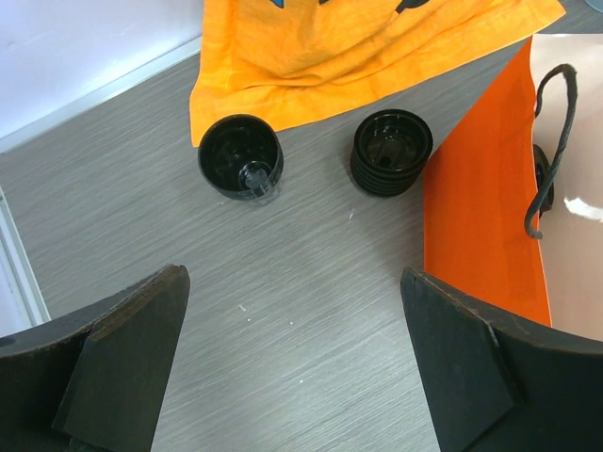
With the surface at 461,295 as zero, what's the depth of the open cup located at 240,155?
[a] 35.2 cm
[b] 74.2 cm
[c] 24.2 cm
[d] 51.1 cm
a
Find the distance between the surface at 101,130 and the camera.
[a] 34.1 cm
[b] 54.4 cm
b
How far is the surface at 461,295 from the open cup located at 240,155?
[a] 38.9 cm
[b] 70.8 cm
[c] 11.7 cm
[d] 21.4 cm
a
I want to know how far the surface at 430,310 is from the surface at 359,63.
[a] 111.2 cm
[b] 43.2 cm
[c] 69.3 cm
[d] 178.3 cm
b
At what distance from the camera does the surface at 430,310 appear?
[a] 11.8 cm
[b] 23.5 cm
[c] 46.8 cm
a
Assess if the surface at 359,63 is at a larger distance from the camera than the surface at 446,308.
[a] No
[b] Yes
b
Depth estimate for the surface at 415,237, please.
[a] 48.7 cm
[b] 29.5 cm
a
